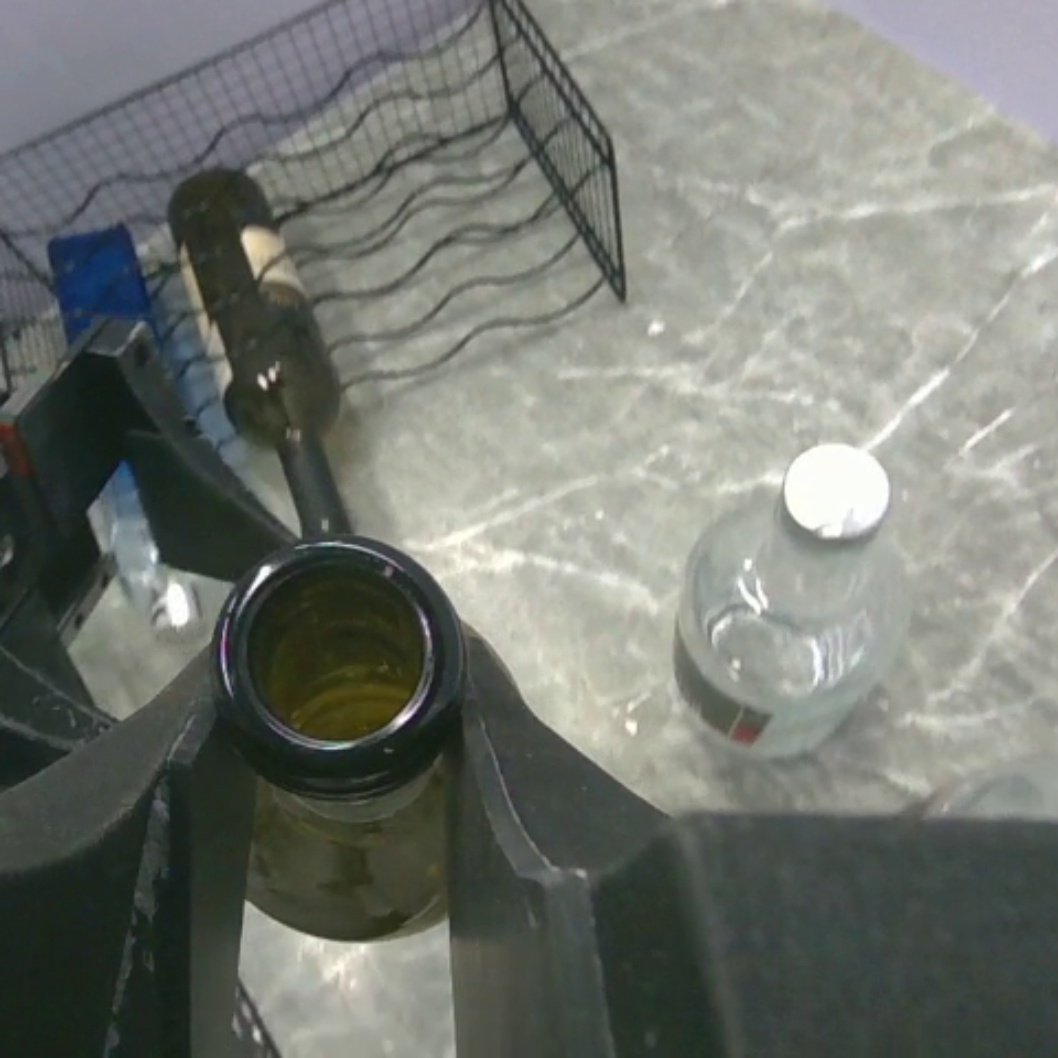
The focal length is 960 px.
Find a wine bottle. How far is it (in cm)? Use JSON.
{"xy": [258, 325], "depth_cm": 59.6}
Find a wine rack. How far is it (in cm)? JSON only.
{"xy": [402, 115], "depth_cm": 74.6}
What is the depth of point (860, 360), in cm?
58.0
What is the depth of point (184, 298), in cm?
70.4
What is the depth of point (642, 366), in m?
0.61
